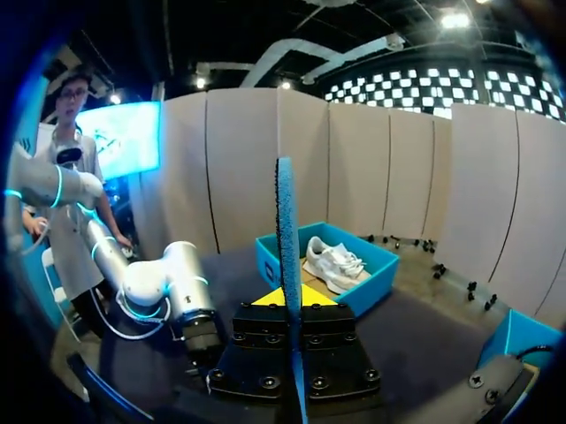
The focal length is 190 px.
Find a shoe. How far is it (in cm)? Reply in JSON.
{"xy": [332, 264], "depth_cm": 55.9}
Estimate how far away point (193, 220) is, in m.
1.661
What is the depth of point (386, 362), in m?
0.292
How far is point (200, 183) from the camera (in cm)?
158.1
